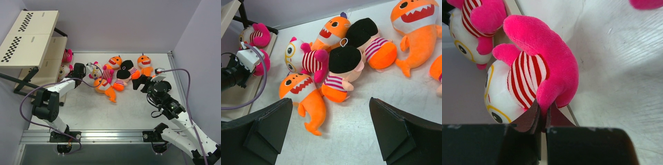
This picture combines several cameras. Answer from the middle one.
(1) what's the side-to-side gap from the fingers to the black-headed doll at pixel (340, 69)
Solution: About 2.9 centimeters right, I think.
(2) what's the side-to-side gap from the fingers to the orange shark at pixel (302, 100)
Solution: About 8.4 centimeters left, I think.
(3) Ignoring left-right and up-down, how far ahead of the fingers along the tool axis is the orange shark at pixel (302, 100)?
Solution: Around 14.6 centimeters forward.
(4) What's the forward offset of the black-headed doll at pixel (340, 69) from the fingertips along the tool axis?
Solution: I'd say 18.6 centimeters.
